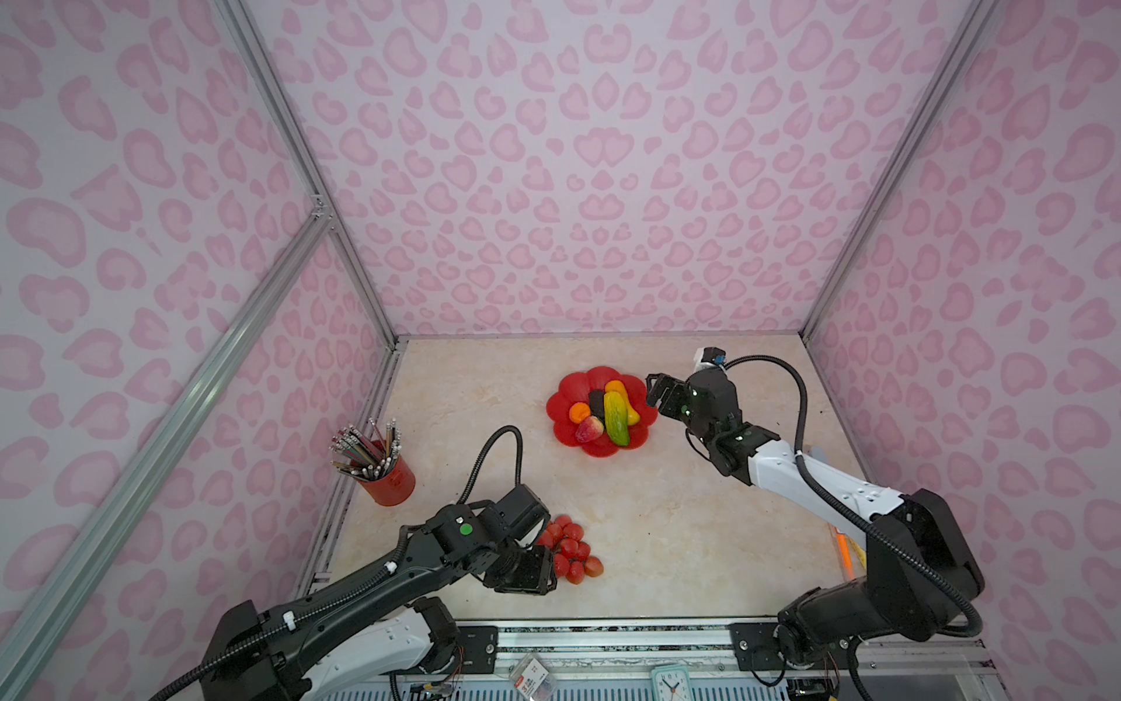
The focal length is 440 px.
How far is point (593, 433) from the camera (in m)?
0.989
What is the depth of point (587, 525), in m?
0.889
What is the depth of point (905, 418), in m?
0.927
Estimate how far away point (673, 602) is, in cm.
80.3
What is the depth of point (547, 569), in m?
0.681
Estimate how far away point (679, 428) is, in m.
1.046
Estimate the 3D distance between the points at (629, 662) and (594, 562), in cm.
16.7
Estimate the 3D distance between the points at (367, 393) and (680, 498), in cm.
84.2
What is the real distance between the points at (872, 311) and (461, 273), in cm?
99.6
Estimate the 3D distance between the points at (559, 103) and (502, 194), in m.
0.218
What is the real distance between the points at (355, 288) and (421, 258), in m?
0.185
